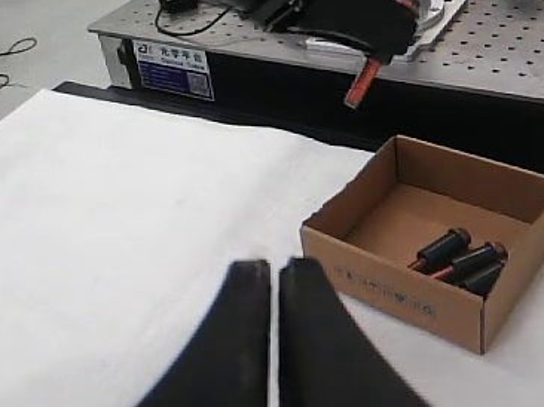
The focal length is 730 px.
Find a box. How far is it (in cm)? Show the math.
Pixel: (382, 282)
Edges: (342, 188), (535, 274)
Apparent size = √((535 - 342)² + (274 - 188)²) = 211 px
True size ≈ 15.8 cm
Distance from the camera = focal length × true size / apparent size = 730 × 15.8 / 211 = 54.7 cm
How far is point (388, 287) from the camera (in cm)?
51.3
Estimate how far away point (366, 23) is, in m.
0.412
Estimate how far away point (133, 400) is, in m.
0.502
